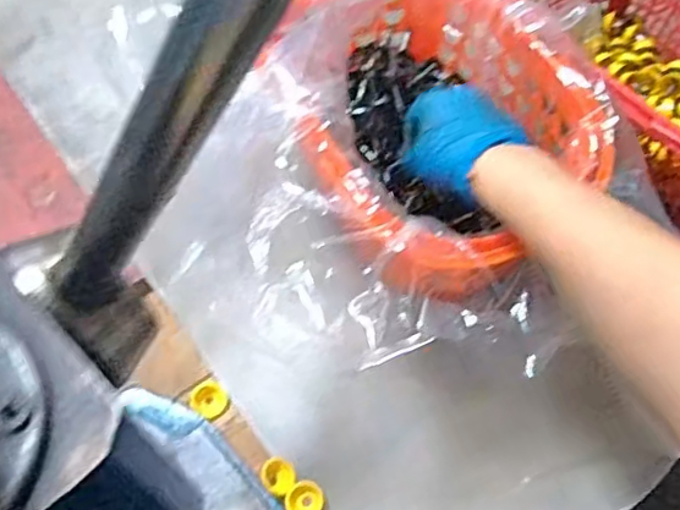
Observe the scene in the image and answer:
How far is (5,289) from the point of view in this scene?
0.15 meters

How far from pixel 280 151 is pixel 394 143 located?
141 millimetres

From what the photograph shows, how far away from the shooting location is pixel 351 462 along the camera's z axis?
48.2 cm

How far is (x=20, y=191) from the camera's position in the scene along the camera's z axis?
1.945 feet

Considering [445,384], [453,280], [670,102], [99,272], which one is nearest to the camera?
[99,272]

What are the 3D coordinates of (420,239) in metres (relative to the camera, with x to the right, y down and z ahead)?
(0.049, -0.010, 0.420)

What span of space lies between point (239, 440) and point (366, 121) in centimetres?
25.7

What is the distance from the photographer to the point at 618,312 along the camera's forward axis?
338mm

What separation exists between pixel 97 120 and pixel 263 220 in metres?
0.29

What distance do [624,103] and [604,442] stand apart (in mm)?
239

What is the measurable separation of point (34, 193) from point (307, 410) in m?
0.29

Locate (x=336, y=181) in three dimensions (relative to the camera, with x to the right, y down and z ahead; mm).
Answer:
(-1, -46, 435)

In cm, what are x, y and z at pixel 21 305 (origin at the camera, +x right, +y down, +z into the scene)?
(-6.5, 1.0, 15.3)

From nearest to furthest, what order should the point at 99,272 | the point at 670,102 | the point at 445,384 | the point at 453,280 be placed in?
the point at 99,272 → the point at 453,280 → the point at 445,384 → the point at 670,102

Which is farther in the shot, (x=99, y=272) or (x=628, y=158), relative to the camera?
(x=628, y=158)

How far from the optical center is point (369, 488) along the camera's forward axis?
47.7 cm

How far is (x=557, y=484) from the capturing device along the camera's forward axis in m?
0.47

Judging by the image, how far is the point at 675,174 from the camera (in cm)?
51.5

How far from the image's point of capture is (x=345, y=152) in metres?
0.44

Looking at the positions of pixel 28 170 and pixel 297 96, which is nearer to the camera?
pixel 297 96

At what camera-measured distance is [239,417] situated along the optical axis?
1.673 ft

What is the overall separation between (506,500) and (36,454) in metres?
0.40

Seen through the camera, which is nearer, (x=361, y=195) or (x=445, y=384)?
(x=361, y=195)
